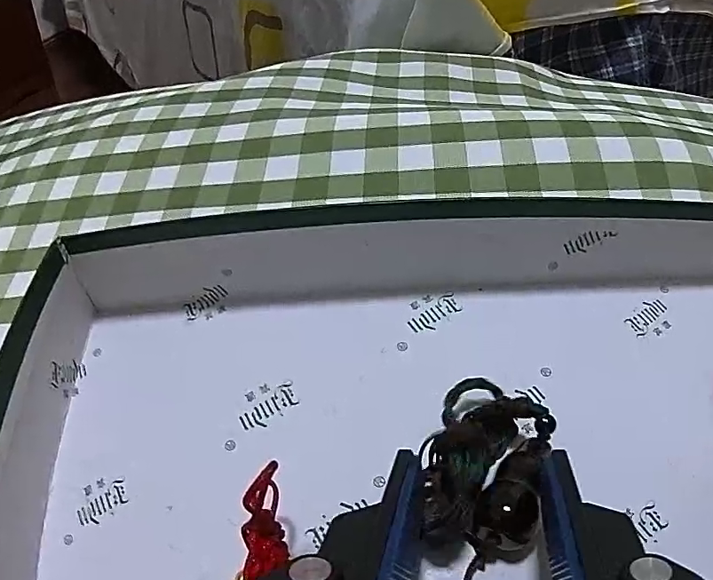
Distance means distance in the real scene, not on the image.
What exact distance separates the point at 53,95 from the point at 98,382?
1.83 metres

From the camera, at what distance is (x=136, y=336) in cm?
17.9

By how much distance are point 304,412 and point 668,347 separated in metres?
0.12

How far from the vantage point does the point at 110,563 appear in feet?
0.42

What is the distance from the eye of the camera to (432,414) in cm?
15.0

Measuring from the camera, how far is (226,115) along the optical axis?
26.9 cm

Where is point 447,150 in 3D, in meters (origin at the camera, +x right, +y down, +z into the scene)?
(0.037, -0.060, 0.227)

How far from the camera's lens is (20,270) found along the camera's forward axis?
0.21 meters

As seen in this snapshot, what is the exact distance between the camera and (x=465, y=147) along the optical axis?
226 mm

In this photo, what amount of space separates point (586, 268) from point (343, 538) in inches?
4.90

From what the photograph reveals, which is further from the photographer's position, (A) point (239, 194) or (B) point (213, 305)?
(A) point (239, 194)

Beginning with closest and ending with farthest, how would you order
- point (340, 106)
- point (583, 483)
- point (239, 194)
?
point (583, 483) < point (239, 194) < point (340, 106)

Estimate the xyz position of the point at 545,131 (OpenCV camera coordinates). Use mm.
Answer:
(80, -71, 224)

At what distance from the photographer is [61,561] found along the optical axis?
0.13 meters

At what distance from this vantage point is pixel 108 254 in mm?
171

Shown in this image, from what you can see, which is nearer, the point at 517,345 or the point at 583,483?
the point at 583,483

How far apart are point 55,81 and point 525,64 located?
1883 millimetres
